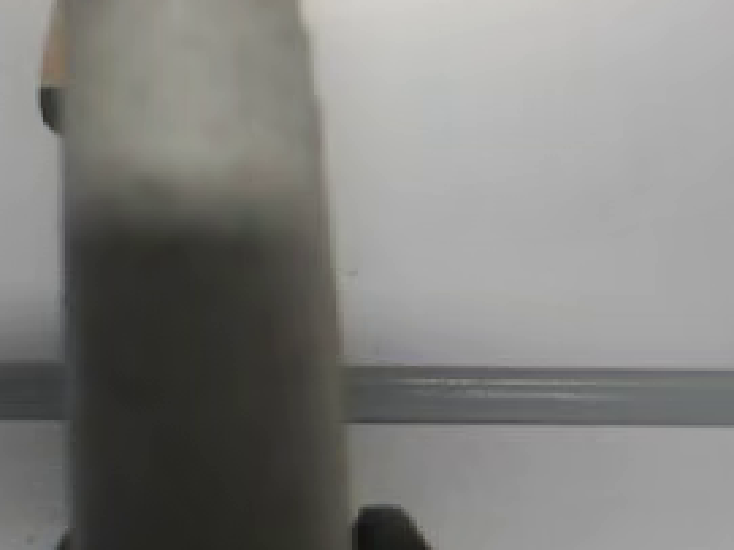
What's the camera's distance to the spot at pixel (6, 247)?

181 mm, roughly.

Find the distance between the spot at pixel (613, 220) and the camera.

About 183 mm from the camera.

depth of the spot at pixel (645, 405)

Close to 187 mm.

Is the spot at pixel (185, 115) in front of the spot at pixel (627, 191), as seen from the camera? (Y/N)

Y

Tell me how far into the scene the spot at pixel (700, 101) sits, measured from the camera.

It's 182 mm away.

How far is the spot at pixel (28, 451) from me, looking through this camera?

The depth is 191 mm.

